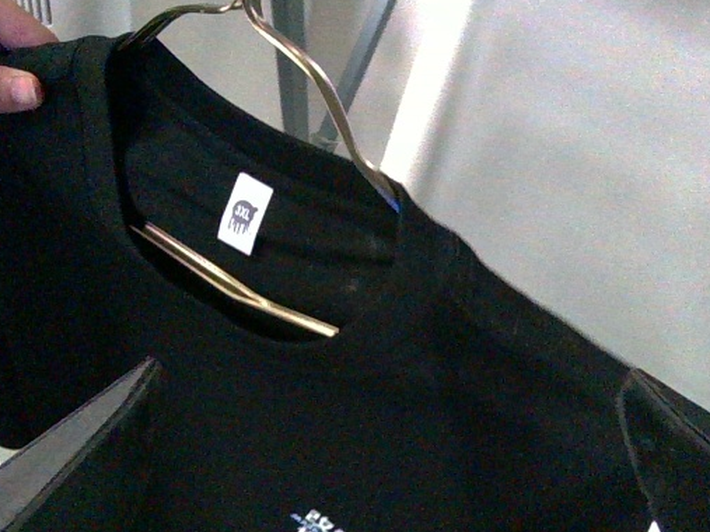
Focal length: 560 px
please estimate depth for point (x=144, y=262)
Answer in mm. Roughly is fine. approximately 278 millimetres
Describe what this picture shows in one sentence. A black shirt with a white neck label hangs on a metallic-looking hanger against a pale background, with a person's fingers at the upper left and dark gripper parts at the lower edges.
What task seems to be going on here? A garment is being put on or taken off a hanger.
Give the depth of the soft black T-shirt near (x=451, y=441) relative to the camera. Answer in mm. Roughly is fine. approximately 234 millimetres
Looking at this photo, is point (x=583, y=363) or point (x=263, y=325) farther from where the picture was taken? point (x=263, y=325)
